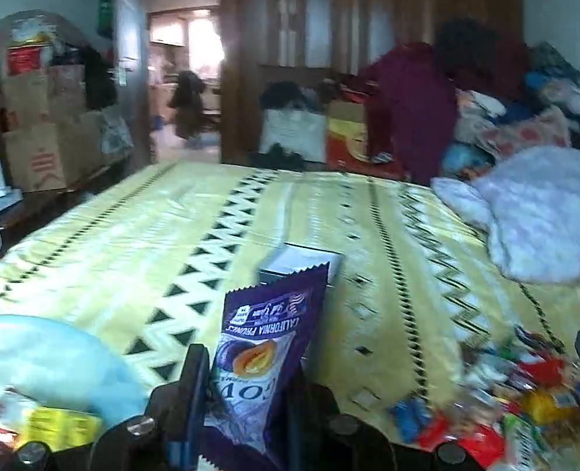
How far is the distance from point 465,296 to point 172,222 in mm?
686

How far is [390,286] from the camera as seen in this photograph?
2.239ft

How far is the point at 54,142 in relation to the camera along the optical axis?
1.303 m

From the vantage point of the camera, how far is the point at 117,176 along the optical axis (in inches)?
76.87

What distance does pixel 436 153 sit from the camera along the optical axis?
1627mm

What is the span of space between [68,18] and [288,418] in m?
2.611

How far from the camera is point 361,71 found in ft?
5.655

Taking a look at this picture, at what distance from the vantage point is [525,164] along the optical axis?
1118mm

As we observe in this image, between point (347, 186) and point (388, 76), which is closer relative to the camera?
point (347, 186)

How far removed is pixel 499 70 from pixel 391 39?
670 mm

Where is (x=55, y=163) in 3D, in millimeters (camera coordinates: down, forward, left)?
(-350, 1337, 1021)

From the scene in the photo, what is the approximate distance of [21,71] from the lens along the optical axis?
1.277m

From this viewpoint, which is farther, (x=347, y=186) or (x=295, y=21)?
(x=295, y=21)

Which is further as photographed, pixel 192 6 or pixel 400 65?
pixel 192 6

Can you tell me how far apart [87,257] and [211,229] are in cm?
29.5

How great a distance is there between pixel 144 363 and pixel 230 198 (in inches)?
25.53

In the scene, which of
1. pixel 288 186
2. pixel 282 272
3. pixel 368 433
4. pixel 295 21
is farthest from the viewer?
pixel 295 21

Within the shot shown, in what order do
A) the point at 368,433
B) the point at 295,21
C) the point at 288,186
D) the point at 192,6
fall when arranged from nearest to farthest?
1. the point at 368,433
2. the point at 288,186
3. the point at 295,21
4. the point at 192,6

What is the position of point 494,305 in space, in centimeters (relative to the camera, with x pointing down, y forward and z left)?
(13.1, 65.3, -43.0)

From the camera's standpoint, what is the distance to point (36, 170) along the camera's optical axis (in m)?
1.324

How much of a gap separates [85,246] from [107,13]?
7.605 ft

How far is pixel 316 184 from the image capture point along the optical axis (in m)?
1.211

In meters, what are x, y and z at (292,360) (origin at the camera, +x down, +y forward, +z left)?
(0.036, 0.100, -0.001)
